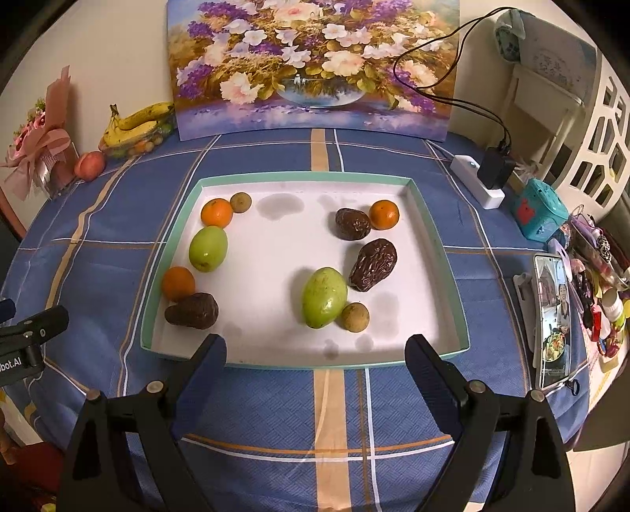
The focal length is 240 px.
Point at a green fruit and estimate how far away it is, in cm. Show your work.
Pixel: (325, 295)
Opposite edges: (324, 267), (324, 325)
Size in pixels = 325 - 267 = 58 px
Real size ≈ 4.9 cm
Depth = focal length · real size / size in pixels = 240 · 4.9 / 58 = 20.3 cm
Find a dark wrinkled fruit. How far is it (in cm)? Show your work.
Pixel: (377, 258)
Opposite edges: (360, 291), (386, 239)
Size in pixels = √((386 - 360)² + (291 - 239)²) = 58 px
Real size ≈ 5.6 cm
Depth = focal length · real size / size in pixels = 240 · 5.6 / 58 = 23.2 cm
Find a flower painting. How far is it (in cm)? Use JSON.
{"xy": [283, 82], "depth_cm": 35.6}
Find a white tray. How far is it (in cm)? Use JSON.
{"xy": [278, 242], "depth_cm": 26.5}
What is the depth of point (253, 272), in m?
0.24
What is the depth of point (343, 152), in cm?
36.6
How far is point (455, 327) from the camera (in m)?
0.20
